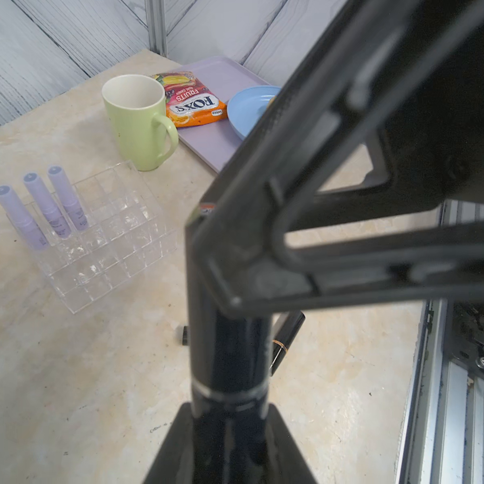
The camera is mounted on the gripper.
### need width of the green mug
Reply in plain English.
About 7.3 centimeters.

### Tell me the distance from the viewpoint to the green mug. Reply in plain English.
About 39.6 centimeters from the camera.

